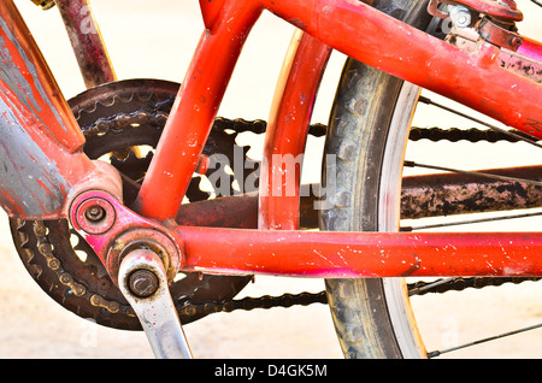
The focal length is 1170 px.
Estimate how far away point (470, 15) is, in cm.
74.5
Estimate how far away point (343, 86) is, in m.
0.827
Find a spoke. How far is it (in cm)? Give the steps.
Position in the image: (429, 286)
Endpoints: (408, 294), (454, 277)
Apparent span = sqrt((454 - 408)^2 + (294 - 277)^2) = 49 px
True span ≈ 3.9 cm
Depth = focal length * true span / apparent span = 1170 * 3.9 / 49 = 93.1 cm
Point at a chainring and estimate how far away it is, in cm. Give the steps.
Position in the image: (118, 145)
Endpoints: (94, 320), (147, 80)
Apparent span = sqrt((147 - 94)^2 + (320 - 80)^2) = 246 px
True span ≈ 19.3 cm
Depth = focal length * true span / apparent span = 1170 * 19.3 / 246 = 91.8 cm
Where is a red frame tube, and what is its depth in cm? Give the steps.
Position in the image: (289, 133)
Endpoints: (272, 227), (306, 34)
Apparent span = sqrt((306 - 272)^2 + (227 - 34)^2) = 196 px
True span ≈ 14.0 cm
Depth = focal length * true span / apparent span = 1170 * 14.0 / 196 = 83.6 cm
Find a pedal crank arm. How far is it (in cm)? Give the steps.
Position in the image: (153, 304)
Endpoints: (131, 252), (176, 358)
Apparent span = sqrt((176 - 131)^2 + (358 - 252)^2) = 115 px
True span ≈ 7.8 cm
Depth = focal length * true span / apparent span = 1170 * 7.8 / 115 = 79.4 cm
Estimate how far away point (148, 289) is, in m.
0.792
